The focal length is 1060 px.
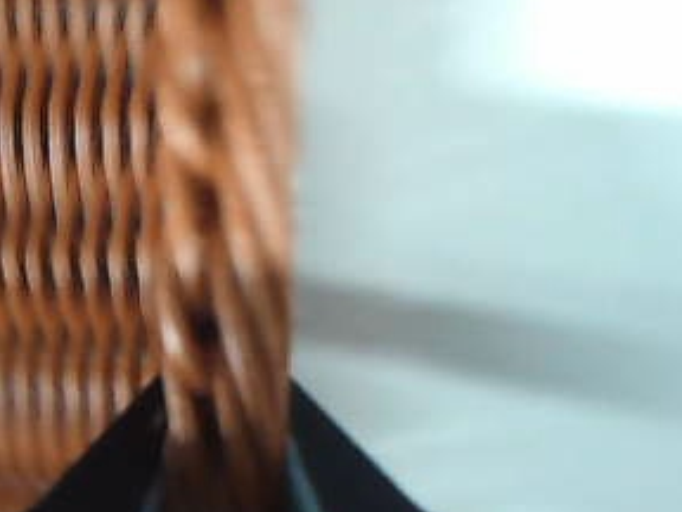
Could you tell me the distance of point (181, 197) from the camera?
0.11 meters

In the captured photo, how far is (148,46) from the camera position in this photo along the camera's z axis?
17.9 cm

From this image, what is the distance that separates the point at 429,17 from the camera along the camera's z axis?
173 millimetres

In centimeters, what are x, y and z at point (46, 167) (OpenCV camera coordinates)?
(-5.3, -1.6, 18.8)

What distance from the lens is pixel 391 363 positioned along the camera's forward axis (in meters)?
0.18

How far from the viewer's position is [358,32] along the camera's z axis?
0.18 m

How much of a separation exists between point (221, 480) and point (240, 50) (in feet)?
0.14

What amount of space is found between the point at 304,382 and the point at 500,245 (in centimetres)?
4.0

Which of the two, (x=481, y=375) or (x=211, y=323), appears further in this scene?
(x=481, y=375)

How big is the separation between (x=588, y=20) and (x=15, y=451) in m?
0.12

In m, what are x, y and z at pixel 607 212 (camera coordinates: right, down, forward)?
(0.040, -0.007, 0.167)

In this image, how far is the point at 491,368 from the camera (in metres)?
0.17

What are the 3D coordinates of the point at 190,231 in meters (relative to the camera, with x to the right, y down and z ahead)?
(-0.015, -0.002, 0.106)

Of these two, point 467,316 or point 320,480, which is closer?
point 320,480

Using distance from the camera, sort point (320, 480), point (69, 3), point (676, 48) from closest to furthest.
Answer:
1. point (320, 480)
2. point (676, 48)
3. point (69, 3)

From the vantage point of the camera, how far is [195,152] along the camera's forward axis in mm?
106

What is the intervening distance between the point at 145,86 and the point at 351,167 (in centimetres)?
3.8

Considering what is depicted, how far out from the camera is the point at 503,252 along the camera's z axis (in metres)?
0.17

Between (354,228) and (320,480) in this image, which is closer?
(320,480)

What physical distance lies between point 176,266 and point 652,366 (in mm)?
87

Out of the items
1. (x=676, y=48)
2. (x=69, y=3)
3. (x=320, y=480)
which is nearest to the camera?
(x=320, y=480)

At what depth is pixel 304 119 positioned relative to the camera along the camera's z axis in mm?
180
